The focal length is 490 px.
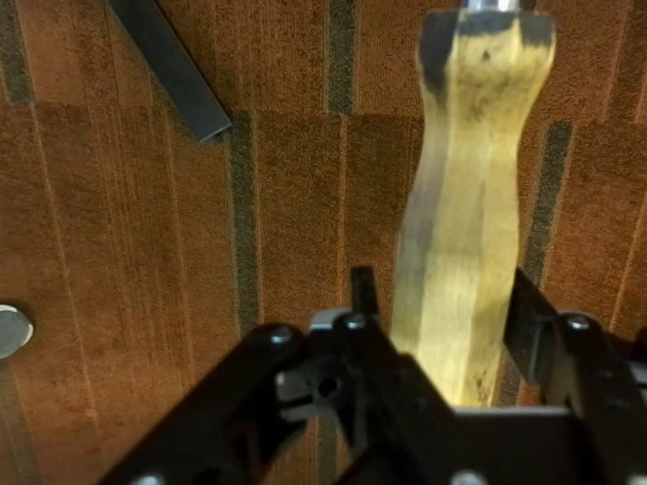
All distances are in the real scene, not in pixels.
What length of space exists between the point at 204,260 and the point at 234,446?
3.376ft

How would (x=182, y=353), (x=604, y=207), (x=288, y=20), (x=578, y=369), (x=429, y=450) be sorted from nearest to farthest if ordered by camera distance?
1. (x=429, y=450)
2. (x=578, y=369)
3. (x=288, y=20)
4. (x=604, y=207)
5. (x=182, y=353)

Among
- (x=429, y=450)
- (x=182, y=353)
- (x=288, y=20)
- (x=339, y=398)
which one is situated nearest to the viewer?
(x=429, y=450)

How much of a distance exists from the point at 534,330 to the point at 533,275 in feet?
3.30

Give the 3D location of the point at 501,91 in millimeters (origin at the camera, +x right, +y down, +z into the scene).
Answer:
(41, -35, 114)

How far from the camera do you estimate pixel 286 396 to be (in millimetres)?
116

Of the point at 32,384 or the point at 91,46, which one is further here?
the point at 32,384

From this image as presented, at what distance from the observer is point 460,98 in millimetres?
116

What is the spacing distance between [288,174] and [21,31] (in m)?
0.55

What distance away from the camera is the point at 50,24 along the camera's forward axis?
0.92m

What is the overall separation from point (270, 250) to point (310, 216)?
0.12 m

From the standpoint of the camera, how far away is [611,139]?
0.93m

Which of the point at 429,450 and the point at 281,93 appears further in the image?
the point at 281,93

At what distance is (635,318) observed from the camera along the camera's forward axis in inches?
42.53

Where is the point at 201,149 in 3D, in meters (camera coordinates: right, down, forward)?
(-0.241, -0.186, 0.994)

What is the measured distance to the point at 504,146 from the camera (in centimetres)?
12.2

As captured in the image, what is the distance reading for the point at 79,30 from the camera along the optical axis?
0.92 metres

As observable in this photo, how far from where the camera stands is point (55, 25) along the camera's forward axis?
92.2 centimetres

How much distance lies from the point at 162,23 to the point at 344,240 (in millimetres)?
523

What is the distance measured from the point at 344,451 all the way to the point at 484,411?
4.338 feet

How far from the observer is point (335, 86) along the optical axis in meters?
0.93

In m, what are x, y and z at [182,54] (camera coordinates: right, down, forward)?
(-0.241, -0.323, 0.859)

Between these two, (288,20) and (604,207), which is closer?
(288,20)
